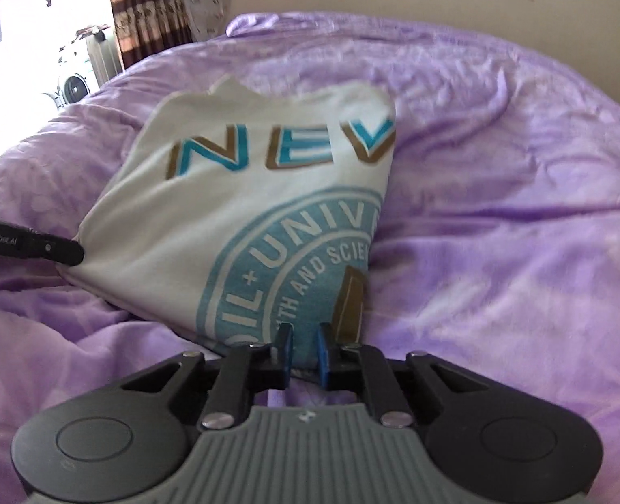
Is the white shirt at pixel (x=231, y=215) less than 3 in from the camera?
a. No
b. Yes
a
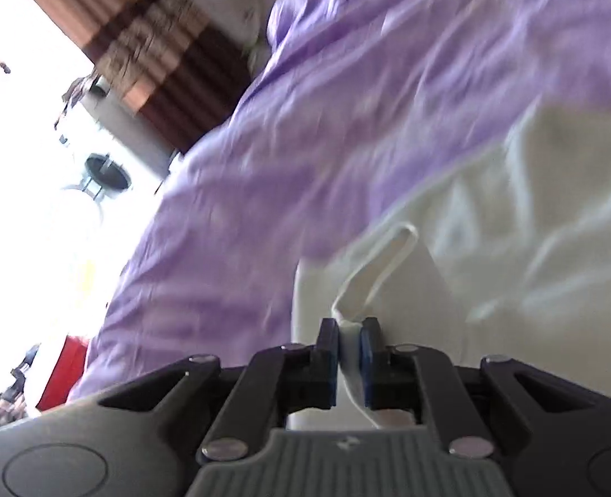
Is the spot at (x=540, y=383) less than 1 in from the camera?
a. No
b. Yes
a
